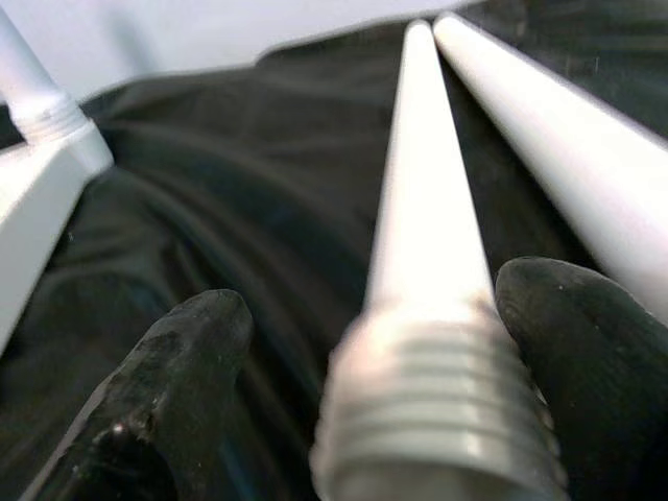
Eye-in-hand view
Prompt: Tell me the distance between the spot at (362, 187) and the spot at (535, 242). Measure in m.
Response: 0.087

Prompt: what's the real distance the spot at (42, 106) to the spot at (586, 325)
Measure in m.
Response: 0.349

Prompt: Which one is closer to the lens, the spot at (586, 325) or the spot at (535, 242), in this image?
Response: spot at (586, 325)

Prompt: How far is the spot at (79, 41) from me, looking through this camera in m?
Response: 0.473

Prompt: Which is farther away in this picture, the spot at (42, 106) or the spot at (362, 187)?
Response: spot at (42, 106)

Prompt: closer to camera: the spot at (437, 431) or the spot at (551, 228)?
Response: spot at (437, 431)

